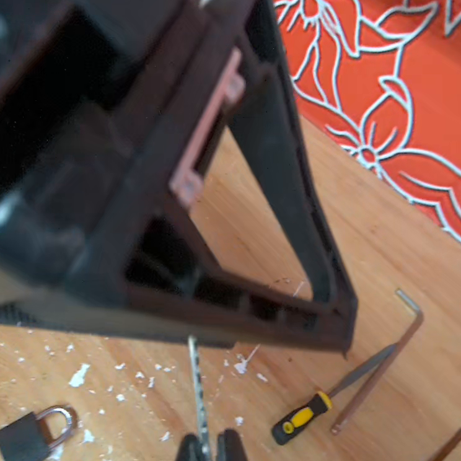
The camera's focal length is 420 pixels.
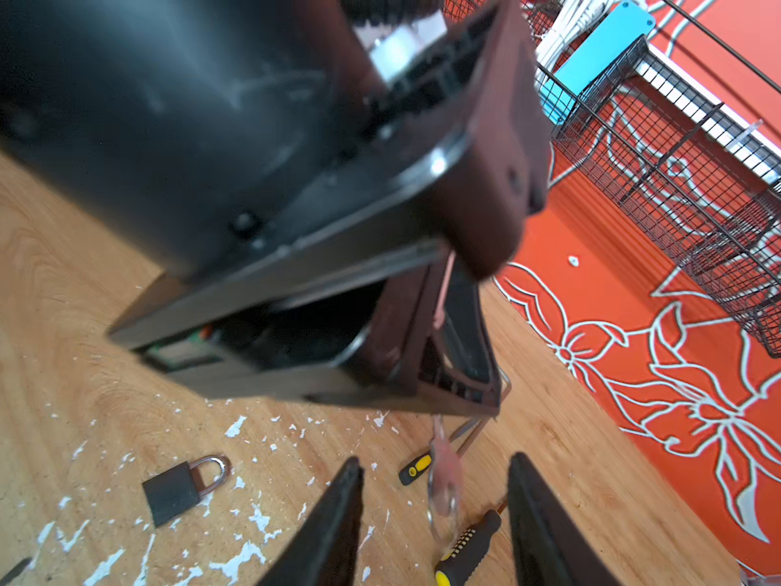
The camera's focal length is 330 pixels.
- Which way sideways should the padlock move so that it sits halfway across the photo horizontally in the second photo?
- right
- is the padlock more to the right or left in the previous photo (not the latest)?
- left
